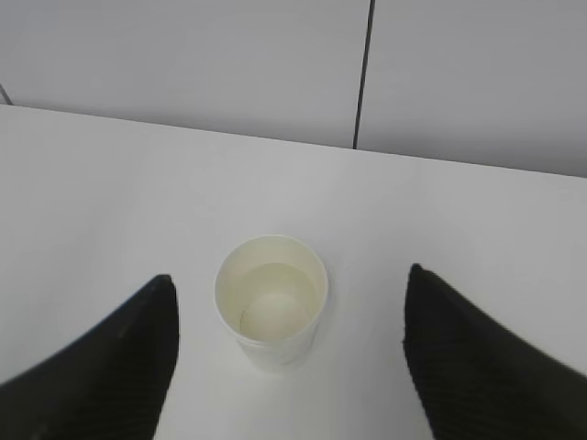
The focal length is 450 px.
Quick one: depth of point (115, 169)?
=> About 46.0 cm from the camera.
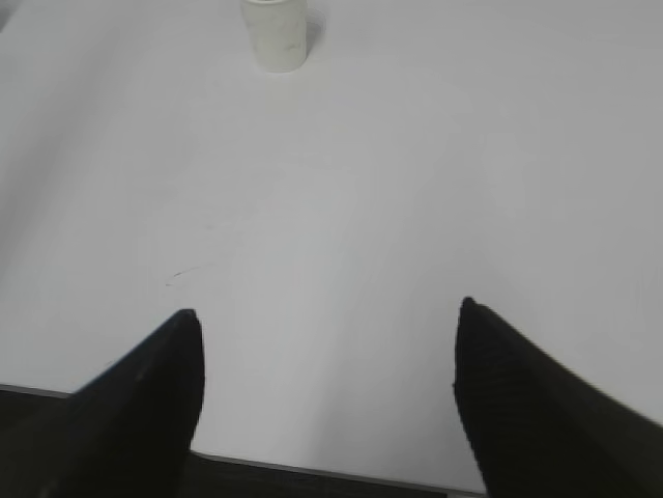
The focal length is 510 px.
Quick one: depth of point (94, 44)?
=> About 55.5 cm from the camera.
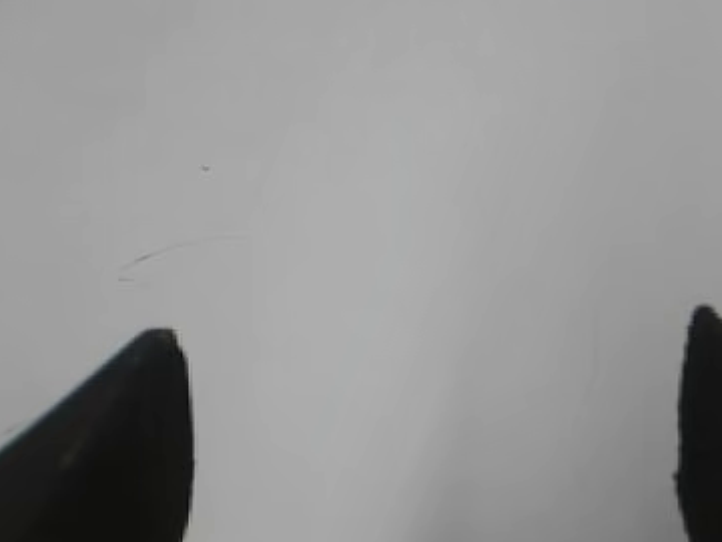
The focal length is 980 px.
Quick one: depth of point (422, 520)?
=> About 33.8 cm from the camera.
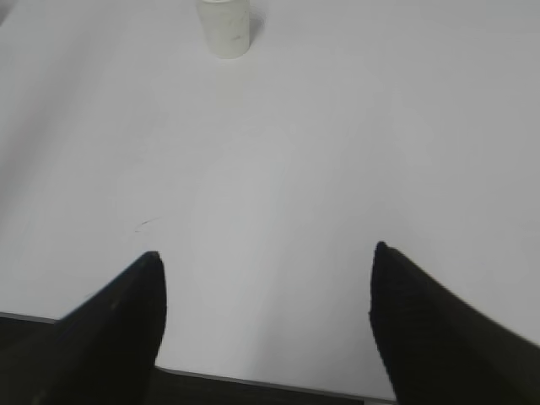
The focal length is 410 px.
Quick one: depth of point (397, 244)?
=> About 36.8 cm from the camera.
